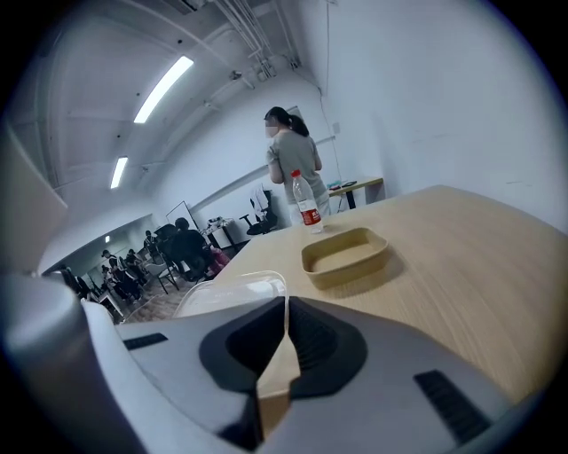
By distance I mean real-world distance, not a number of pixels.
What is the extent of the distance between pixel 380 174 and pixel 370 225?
1.126 m

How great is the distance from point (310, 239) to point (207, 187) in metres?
3.227

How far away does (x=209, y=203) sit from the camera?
3.016 meters

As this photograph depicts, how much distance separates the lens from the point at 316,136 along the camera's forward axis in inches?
79.04

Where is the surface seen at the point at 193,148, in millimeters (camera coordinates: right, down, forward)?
(-2131, -1868, 2439)

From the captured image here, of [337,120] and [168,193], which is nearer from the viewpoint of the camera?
[337,120]

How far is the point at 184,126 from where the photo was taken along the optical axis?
79.16 inches

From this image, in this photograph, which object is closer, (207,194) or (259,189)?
(259,189)

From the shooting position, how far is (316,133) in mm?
1991

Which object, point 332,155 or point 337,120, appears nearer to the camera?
point 337,120

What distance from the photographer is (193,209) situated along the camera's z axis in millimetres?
3173

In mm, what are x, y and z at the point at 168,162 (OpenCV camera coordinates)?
(-3186, -1803, 2679)

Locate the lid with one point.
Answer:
[225, 298]

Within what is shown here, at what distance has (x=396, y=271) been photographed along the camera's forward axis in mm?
194

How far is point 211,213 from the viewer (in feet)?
10.242

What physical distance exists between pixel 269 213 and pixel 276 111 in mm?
1863

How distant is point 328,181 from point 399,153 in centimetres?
165.0

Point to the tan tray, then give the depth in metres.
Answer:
[345,258], 0.283 metres

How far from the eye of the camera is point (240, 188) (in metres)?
2.732
